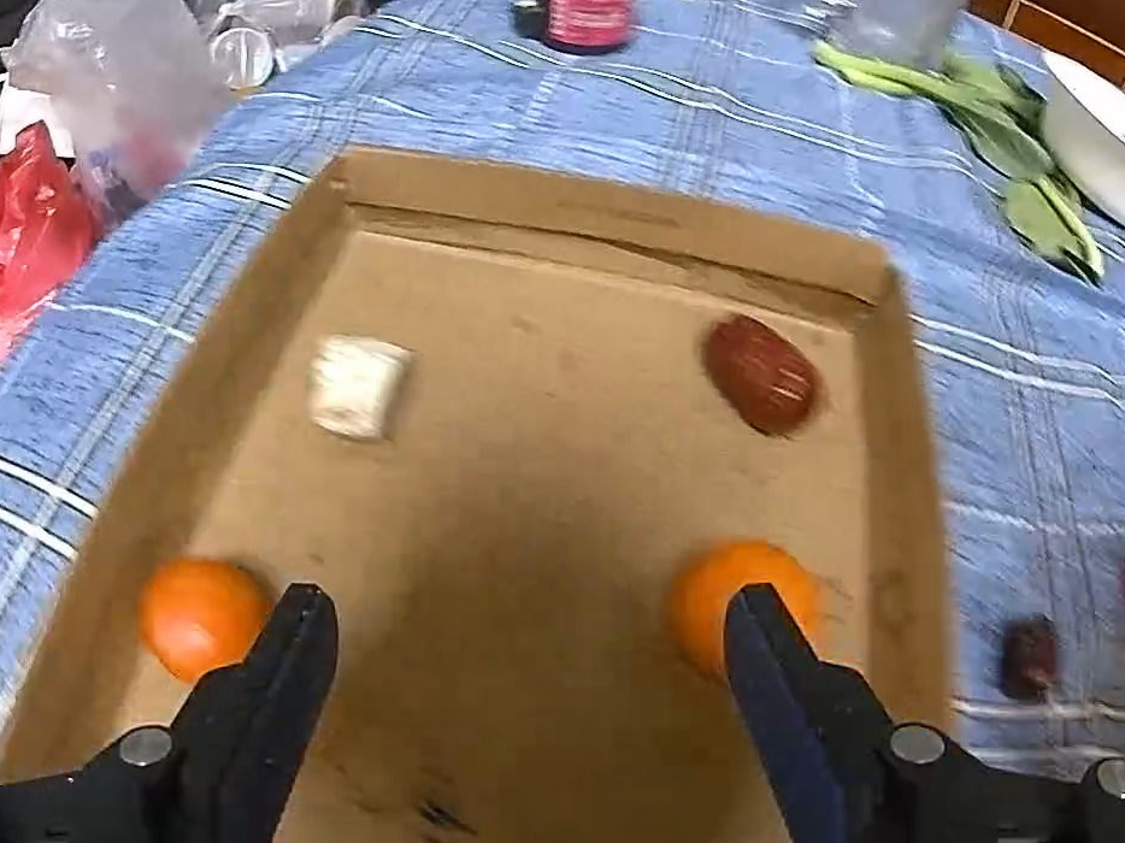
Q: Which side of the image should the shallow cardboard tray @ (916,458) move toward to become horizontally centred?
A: left
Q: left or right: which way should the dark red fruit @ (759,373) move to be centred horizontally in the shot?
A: left
